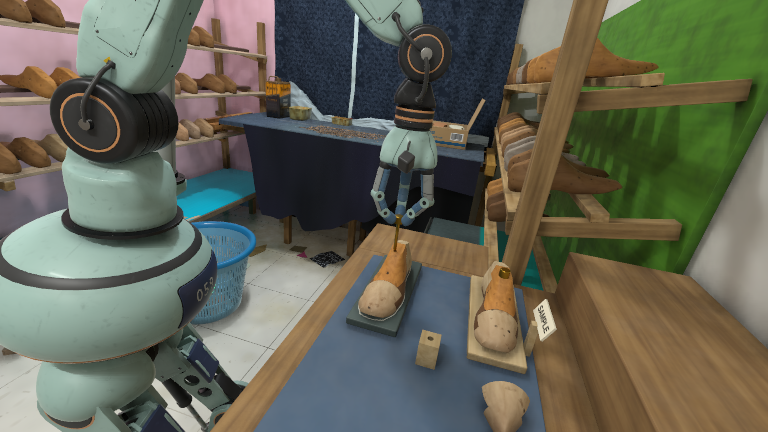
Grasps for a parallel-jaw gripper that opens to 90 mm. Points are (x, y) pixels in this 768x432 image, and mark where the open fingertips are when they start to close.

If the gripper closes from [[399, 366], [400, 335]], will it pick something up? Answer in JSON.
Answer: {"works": false, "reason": "misses"}

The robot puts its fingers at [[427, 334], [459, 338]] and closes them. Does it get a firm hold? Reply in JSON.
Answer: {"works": false, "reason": "misses"}

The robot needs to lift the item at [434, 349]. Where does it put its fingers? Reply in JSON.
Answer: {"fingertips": [[410, 350], [444, 360]]}

